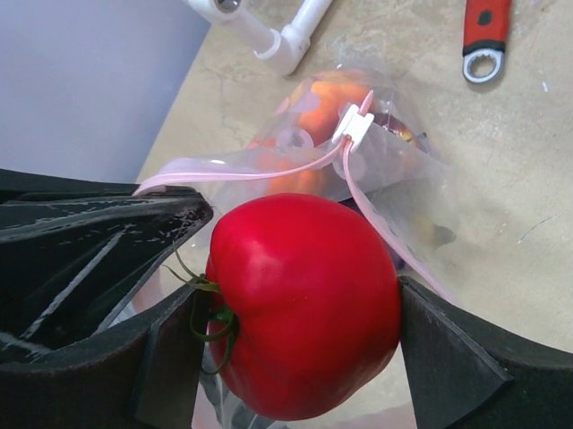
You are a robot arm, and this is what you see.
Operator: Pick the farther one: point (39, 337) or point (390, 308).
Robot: Point (39, 337).
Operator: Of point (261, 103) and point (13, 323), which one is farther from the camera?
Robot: Point (261, 103).
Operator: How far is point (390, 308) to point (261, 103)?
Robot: 38.3 cm.
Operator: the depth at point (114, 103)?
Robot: 52.9 cm.
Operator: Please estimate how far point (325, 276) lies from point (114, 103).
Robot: 50.8 cm.
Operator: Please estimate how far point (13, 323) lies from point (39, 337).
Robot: 1.0 cm.
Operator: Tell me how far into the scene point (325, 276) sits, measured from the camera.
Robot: 11.2 cm.
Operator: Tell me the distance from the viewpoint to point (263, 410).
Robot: 11.9 cm.
